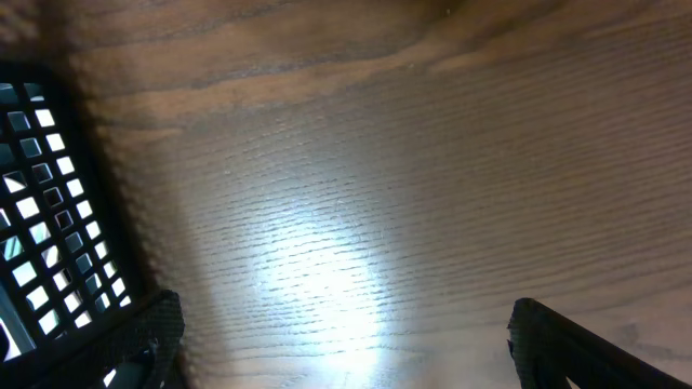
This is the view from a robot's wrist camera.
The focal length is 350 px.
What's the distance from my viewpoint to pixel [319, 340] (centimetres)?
23.8
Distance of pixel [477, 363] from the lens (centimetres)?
23.8
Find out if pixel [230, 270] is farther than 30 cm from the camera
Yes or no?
No
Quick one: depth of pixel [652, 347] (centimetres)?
22.9
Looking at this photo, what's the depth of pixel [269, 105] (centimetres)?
19.1
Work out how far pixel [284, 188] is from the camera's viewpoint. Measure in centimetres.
20.5
